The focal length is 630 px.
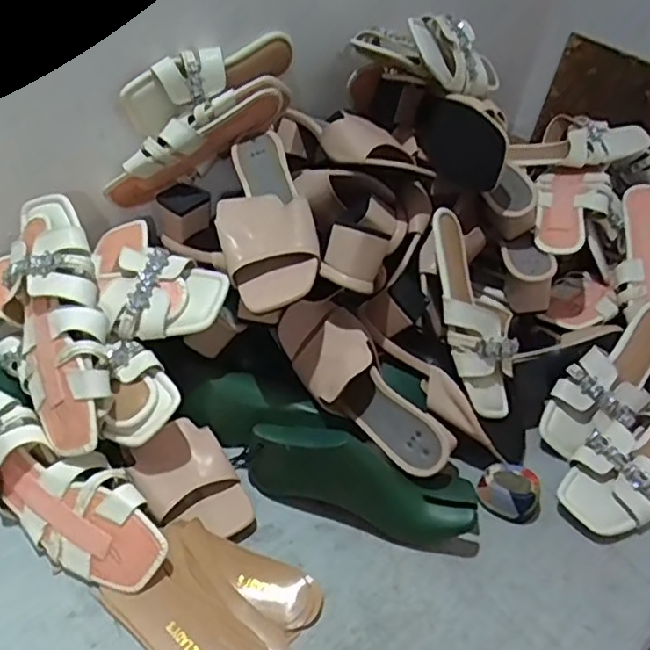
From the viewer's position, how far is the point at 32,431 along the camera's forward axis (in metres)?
0.585

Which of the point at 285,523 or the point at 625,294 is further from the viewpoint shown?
the point at 625,294

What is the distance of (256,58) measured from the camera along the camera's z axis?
0.720 meters

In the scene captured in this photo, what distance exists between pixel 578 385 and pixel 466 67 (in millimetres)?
388

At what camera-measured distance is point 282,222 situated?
629 millimetres

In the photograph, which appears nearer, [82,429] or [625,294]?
[82,429]

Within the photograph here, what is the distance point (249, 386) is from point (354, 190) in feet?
0.836

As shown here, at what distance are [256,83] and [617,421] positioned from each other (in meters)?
0.541

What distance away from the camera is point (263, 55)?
2.384ft

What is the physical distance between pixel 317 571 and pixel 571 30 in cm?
92.4

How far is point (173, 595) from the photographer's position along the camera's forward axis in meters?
0.557

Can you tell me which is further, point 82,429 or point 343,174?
point 343,174

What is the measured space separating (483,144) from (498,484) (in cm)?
36.3

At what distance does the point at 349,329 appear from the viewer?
0.663 meters

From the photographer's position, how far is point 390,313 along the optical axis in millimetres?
680

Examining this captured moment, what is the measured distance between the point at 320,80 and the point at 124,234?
327 millimetres

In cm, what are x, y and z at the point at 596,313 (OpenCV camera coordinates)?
(35.4, -1.5, 81.6)

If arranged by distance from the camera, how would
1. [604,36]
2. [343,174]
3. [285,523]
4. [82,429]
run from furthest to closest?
1. [604,36]
2. [343,174]
3. [285,523]
4. [82,429]

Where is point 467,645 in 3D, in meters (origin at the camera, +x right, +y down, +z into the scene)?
(0.127, 0.285, 0.558)

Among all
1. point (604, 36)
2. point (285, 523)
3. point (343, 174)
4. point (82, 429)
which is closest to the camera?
point (82, 429)

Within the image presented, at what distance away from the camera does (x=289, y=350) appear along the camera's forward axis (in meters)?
0.700

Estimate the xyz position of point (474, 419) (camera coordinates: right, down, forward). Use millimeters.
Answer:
(159, 100, 665)

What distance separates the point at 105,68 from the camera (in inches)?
25.27
